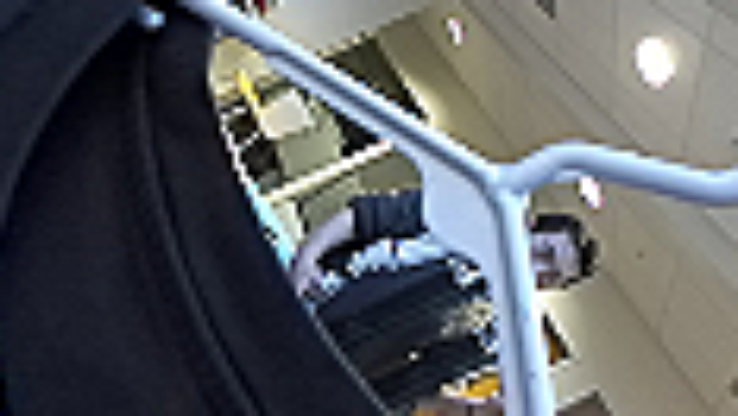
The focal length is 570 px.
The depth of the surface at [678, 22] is 247.8 centimeters.
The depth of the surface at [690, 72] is 250.3 centimeters.
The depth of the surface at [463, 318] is 130.0 centimeters.
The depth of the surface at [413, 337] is 131.4 centimeters.
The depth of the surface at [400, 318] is 127.8 centimeters.
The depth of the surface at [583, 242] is 152.2 centimeters.
